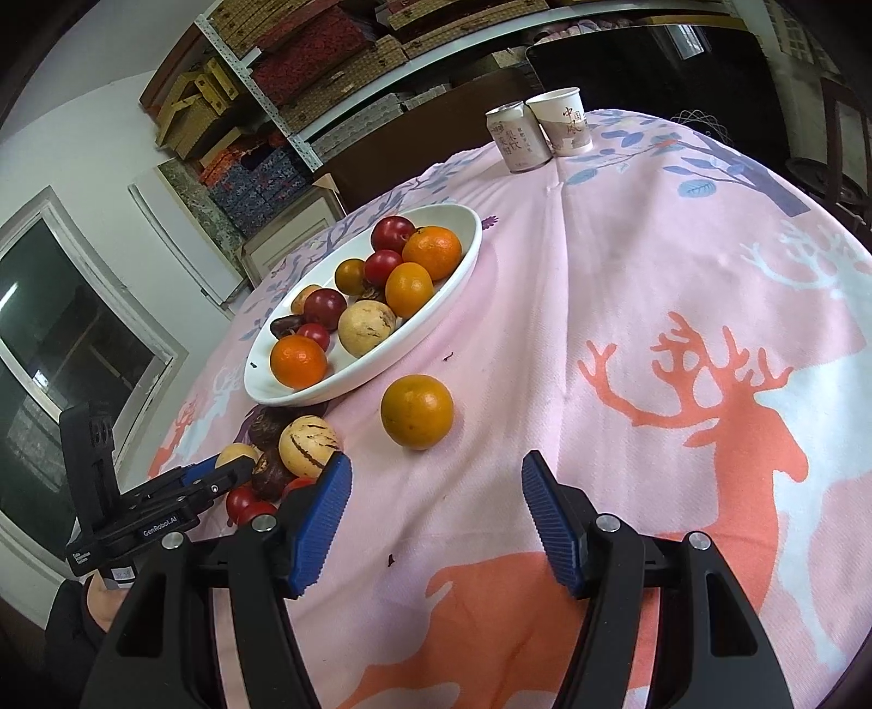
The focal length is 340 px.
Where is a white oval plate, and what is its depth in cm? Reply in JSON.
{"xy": [346, 372], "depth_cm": 19.1}
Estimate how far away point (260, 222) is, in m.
1.400
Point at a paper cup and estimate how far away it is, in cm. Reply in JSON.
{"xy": [558, 109], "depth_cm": 28.7}
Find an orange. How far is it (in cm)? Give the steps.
Position in the image: (416, 404)
Edges: (416, 374), (416, 449)
Span in the image = 449 - 374 = 75 px
Physical span ≈ 3.7 cm
Depth = focal length × physical span / span in the image = 340 × 3.7 / 75 = 16.8 cm
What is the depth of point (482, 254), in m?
0.271
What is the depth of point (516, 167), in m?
0.374
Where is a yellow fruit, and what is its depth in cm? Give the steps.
Position in the image: (410, 284)
Edges: (389, 306), (425, 270)
Span in the image = √((425 - 389)² + (306 - 270)²) = 51 px
Physical span ≈ 3.6 cm
Depth = focal length × physical span / span in the image = 340 × 3.6 / 51 = 24.0 cm
